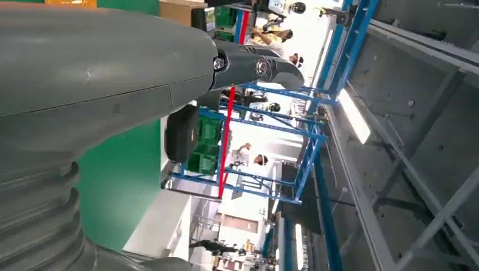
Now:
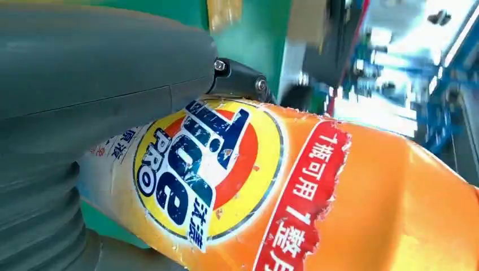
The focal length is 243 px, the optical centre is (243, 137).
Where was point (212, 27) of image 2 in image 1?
hidden
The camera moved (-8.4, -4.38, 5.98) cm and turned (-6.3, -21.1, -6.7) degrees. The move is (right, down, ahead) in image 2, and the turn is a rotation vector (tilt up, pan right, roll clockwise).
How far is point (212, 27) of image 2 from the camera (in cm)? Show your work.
Match in image 1: hidden, so can't triangulate
Depth by eye ≈ 50.3 cm
